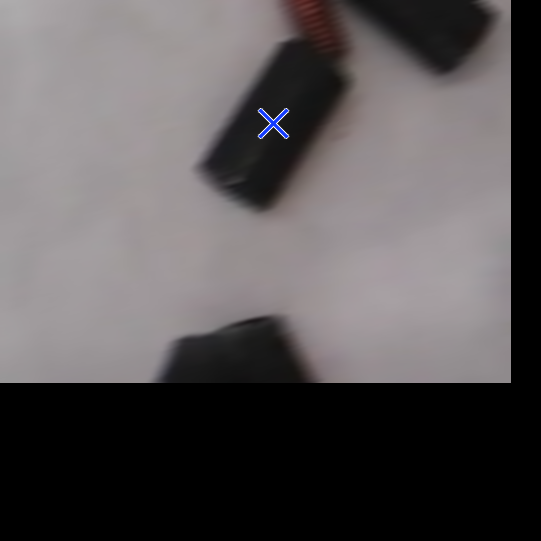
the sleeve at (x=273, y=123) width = 17 millimeters
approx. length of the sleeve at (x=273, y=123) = 35 millimeters
